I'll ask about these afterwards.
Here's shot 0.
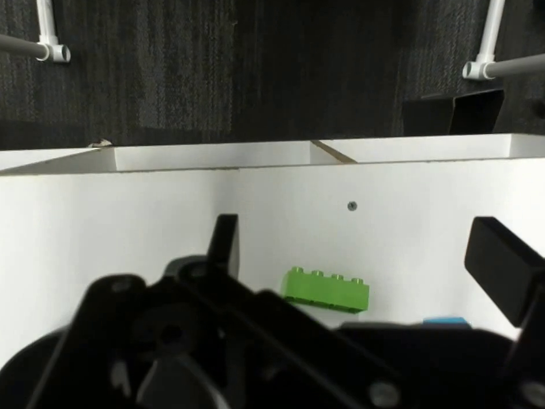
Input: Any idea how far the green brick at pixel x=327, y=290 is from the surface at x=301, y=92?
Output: Around 88.2 cm.
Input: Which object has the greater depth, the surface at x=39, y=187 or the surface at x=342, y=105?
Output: The surface at x=342, y=105.
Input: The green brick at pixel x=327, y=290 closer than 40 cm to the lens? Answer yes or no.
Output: Yes.
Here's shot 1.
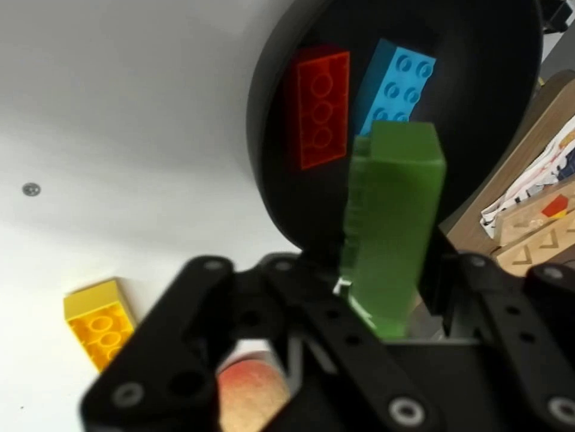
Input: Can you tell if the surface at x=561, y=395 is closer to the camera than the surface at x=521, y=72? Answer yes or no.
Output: Yes.
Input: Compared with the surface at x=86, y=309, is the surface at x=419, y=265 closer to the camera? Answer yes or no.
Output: Yes.
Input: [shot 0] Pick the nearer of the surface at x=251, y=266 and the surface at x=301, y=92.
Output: The surface at x=251, y=266.
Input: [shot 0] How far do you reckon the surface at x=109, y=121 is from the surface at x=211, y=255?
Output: Around 111.3 cm.
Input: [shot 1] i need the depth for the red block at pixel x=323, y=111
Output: Around 23.7 cm.
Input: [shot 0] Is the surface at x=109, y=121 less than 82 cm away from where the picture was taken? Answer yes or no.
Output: No.
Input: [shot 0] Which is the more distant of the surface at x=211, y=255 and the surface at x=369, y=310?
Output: The surface at x=369, y=310.
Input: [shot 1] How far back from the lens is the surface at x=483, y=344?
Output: Around 9.3 cm.
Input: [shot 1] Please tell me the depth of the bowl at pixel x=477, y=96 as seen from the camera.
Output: Around 25.6 cm.
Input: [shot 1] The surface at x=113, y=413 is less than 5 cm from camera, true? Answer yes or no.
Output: No.
